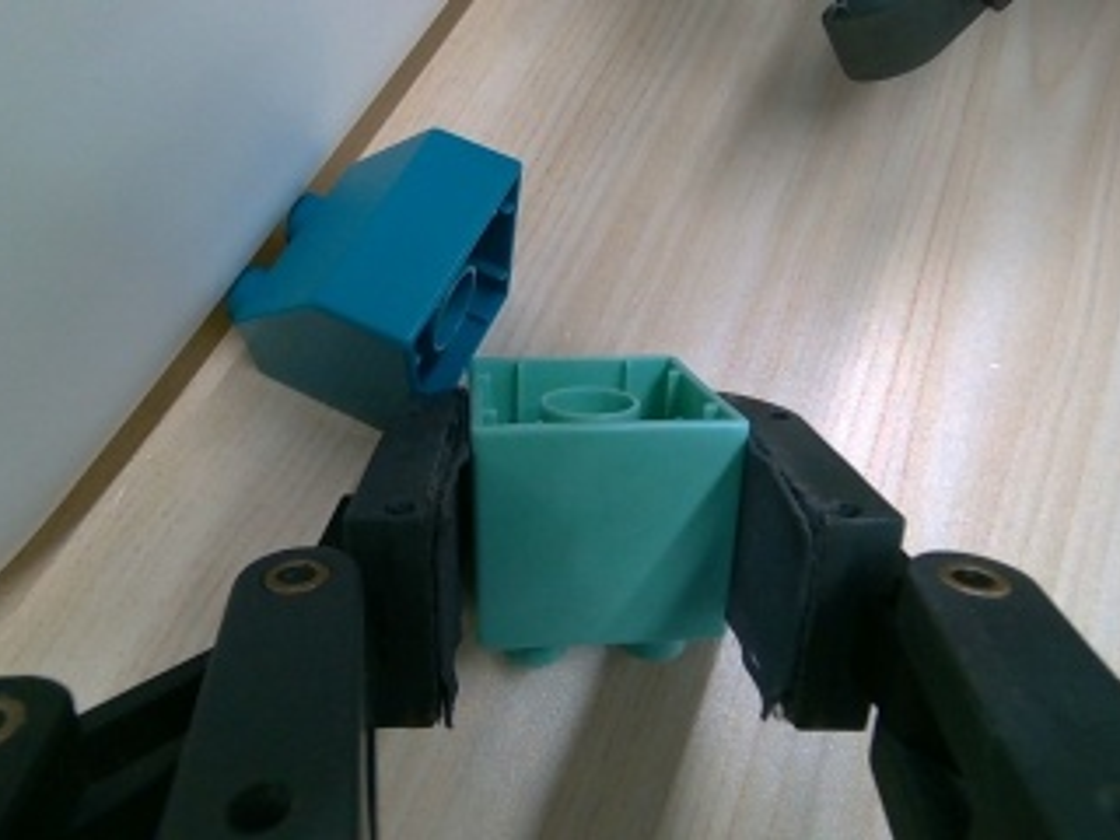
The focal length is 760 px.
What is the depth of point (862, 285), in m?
0.135
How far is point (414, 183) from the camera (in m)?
0.097
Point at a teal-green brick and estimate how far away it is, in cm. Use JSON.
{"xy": [607, 488], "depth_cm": 7.8}
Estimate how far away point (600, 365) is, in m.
0.100
